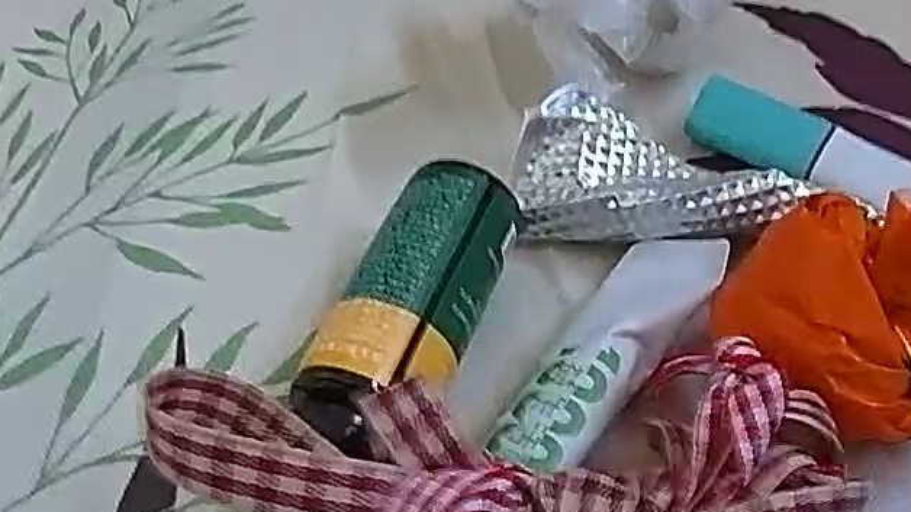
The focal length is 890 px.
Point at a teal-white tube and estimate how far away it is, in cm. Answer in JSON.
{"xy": [785, 134], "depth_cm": 18.7}
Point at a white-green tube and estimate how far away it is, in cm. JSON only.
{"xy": [612, 350], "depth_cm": 14.4}
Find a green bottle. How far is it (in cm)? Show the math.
Position in the image: (424, 263)
Opposite edges: (354, 271), (469, 343)
Apparent size = √((469 - 354)² + (343 - 271)²) = 136 px
Actual size ≈ 2.3 cm
Distance from the camera = focal length · actual size / apparent size = 890 · 2.3 / 136 = 15.1 cm
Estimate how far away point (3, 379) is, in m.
0.152
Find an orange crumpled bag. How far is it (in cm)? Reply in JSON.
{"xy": [872, 306], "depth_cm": 12.3}
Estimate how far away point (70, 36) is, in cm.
24.1
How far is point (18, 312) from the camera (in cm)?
16.4
